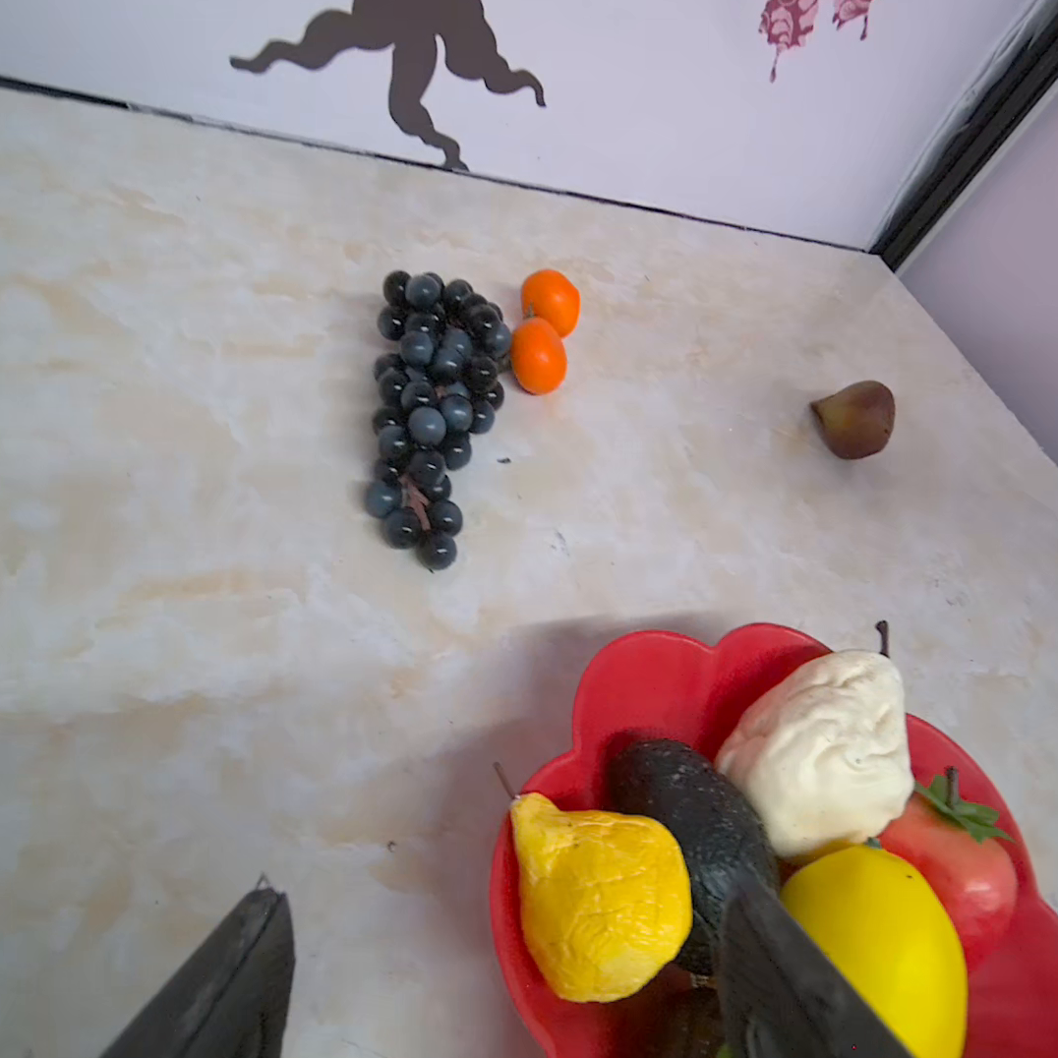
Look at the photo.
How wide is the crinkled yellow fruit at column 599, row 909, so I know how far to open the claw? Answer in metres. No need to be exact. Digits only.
0.05

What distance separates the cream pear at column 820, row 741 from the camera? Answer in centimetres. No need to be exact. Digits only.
26

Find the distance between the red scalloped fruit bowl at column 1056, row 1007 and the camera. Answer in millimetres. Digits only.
266

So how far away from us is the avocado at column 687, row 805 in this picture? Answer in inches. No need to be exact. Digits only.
10

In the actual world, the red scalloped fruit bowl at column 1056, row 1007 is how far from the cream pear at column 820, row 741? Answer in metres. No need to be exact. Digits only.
0.14

